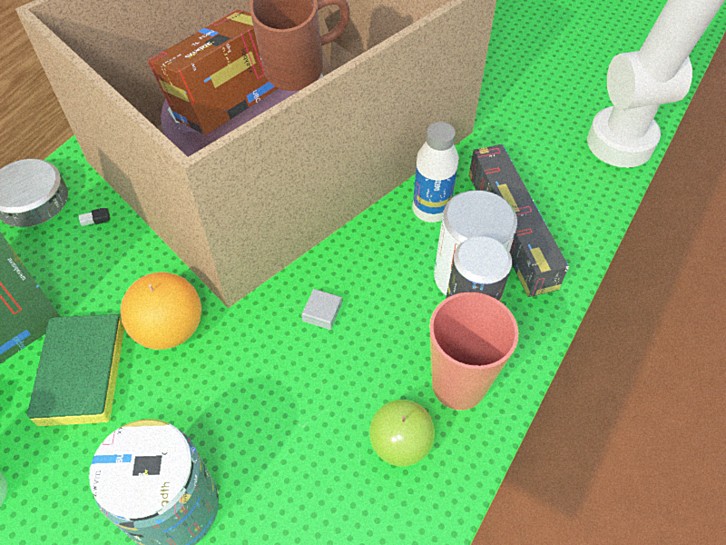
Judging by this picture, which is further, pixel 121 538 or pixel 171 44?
pixel 171 44

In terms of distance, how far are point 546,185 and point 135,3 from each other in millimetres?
530

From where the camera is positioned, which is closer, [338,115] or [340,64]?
[338,115]

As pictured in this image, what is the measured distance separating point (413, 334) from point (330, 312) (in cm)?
9.1

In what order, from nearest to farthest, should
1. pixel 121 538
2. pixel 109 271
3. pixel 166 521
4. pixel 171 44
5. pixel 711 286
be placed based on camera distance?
pixel 166 521 → pixel 121 538 → pixel 109 271 → pixel 171 44 → pixel 711 286

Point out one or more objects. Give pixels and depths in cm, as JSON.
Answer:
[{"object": "jar", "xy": [154, 484], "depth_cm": 51.6}, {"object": "box", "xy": [532, 232], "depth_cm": 74.4}]

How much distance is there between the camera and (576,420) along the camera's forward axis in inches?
58.01

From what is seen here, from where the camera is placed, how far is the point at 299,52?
0.672 meters

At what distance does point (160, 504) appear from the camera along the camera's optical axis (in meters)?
0.508

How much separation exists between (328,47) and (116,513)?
0.612 meters

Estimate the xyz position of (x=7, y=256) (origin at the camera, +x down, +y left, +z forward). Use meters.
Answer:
(-0.015, 0.327, 0.626)

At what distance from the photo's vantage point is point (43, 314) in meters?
0.703

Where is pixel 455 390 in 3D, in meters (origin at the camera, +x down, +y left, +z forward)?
(0.109, -0.085, 0.630)

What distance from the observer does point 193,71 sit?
0.693 metres

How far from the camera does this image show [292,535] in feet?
1.992

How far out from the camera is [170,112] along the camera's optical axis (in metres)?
0.784

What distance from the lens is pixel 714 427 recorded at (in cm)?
146.5

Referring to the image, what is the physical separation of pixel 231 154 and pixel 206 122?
15.6cm
